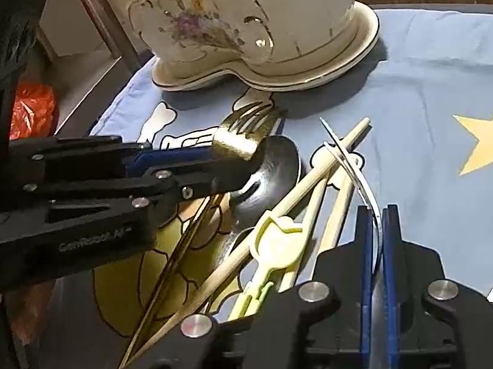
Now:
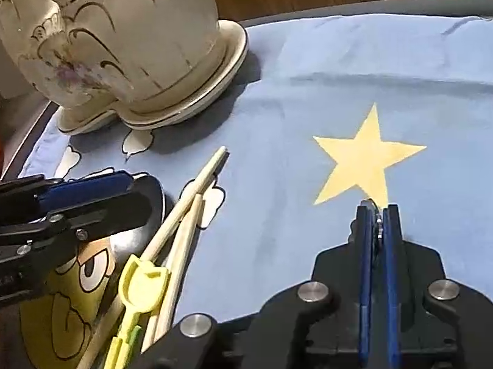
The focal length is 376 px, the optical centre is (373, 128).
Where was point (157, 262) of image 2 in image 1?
[292, 219]
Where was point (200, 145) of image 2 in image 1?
[332, 113]
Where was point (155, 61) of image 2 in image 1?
[303, 25]
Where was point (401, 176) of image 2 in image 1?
out of view
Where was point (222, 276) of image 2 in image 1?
hidden
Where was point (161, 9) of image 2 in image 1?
out of view
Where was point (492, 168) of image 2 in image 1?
out of view
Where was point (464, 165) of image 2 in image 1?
out of view
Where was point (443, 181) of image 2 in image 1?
out of view
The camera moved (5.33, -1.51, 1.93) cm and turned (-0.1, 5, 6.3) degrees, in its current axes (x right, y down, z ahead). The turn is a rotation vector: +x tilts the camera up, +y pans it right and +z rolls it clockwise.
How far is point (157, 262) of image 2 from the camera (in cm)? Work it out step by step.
Same point in image 1: (292, 219)
Lens distortion: too large to triangulate
Depth by eye ≈ 14.8 cm
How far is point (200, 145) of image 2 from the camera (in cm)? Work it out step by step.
Same point in image 1: (332, 113)
Lens distortion: too large to triangulate
Depth by eye ≈ 19.5 cm
